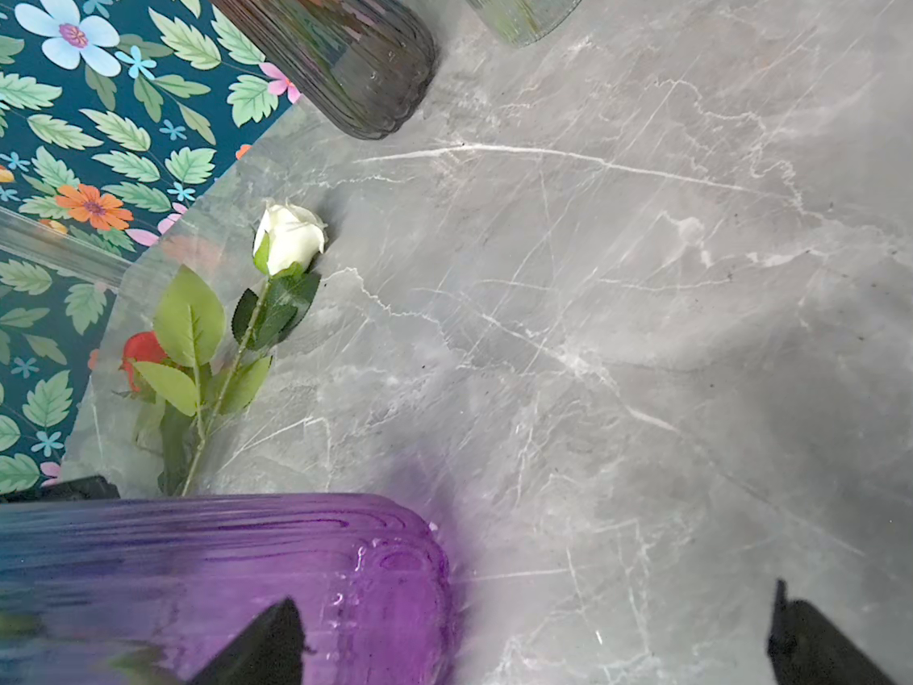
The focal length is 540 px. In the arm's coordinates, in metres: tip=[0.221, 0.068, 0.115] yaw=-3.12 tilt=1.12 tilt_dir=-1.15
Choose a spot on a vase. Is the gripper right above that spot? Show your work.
Vase: at (323, 21)
Going straight down, the gripper lands at: (744, 633)
Error right in the image ≈ -0.182 m
Error up in the image ≈ 0.342 m
Image right, in the arm's axes = (cos(yaw), sin(yaw)) = (cos(-3.12), sin(-3.12)) = (-1.000, -0.022)
Image up, in the arm's axes = (-sin(yaw), cos(yaw)) = (0.022, -1.000)
Move = error right × image right + error up × image up = -0.182 × (-1.000, -0.022) + 0.342 × (0.022, -1.000) = (0.190, -0.338) m
Goal = tip + move = (0.221, 0.068) + (0.190, -0.338) = (0.411, -0.270) m
Length of the move = √(0.190² + (-0.338)²) = 0.388 m
Lined up (within 0.02 m)? 0.388 ≥ 0.02, so no
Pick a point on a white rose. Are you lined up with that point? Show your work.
White rose: at (297, 232)
Going straight down, the gripper lands at: (744, 633)
Error right in the image ≈ -0.271 m
Error up in the image ≈ 0.251 m
Image right, in the arm's axes = (cos(yaw), sin(yaw)) = (cos(-3.12), sin(-3.12)) = (-1.000, -0.022)
Image up, in the arm's axes = (-sin(yaw), cos(yaw)) = (0.022, -1.000)
Move = error right × image right + error up × image up = -0.271 × (-1.000, -0.022) + 0.251 × (0.022, -1.000) = (0.277, -0.245) m
Goal = tip + move = (0.221, 0.068) + (0.277, -0.245) = (0.498, -0.177) m
Length of the move = √(0.277² + (-0.245)²) = 0.370 m
Lined up (within 0.02 m)? 0.370 ≥ 0.02, so no
